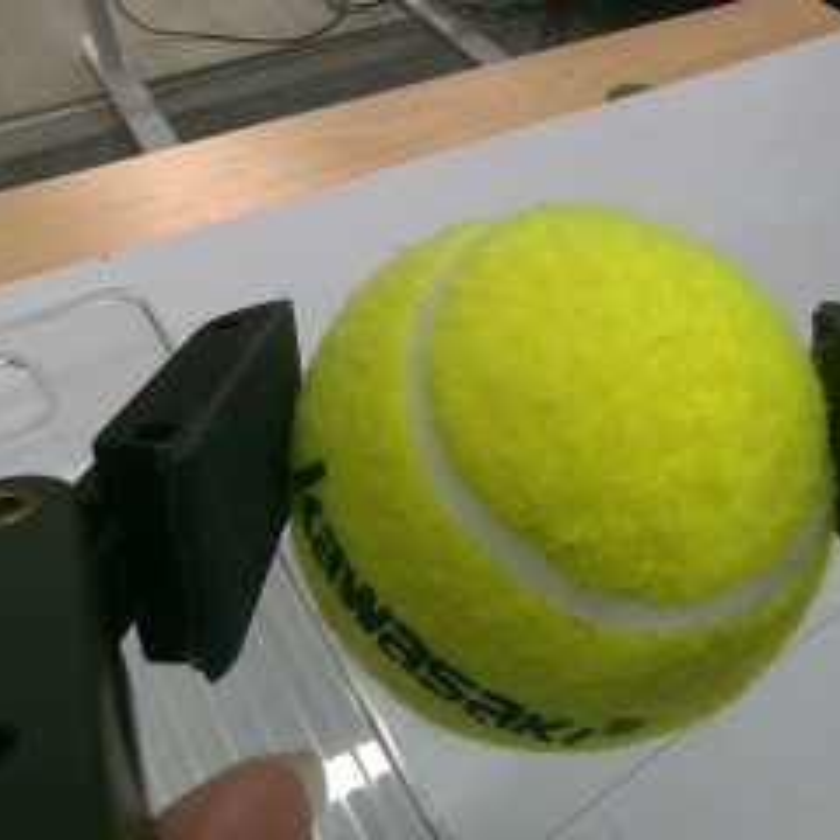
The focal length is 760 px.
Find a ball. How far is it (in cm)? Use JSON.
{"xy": [586, 435], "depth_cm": 7.7}
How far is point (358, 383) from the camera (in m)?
0.09
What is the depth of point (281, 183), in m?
0.42
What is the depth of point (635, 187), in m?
0.41
